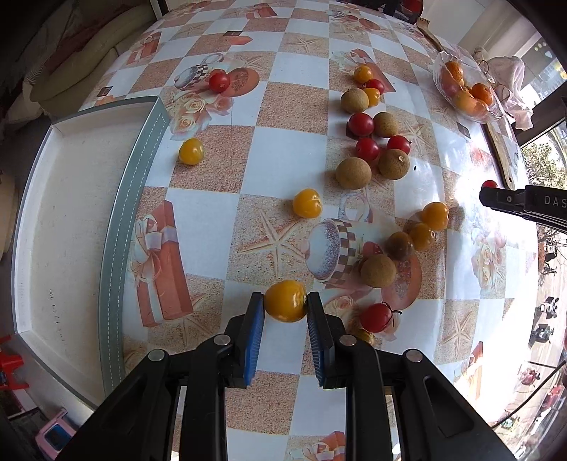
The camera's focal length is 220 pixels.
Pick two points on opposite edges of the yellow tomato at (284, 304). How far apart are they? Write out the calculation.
True span: about 2.3 cm
Opposite edges: (284, 280), (284, 321)
Span in pixels = 321 - 280 = 41 px
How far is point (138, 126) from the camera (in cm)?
16.6
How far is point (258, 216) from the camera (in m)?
0.161
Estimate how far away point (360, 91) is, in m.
0.157
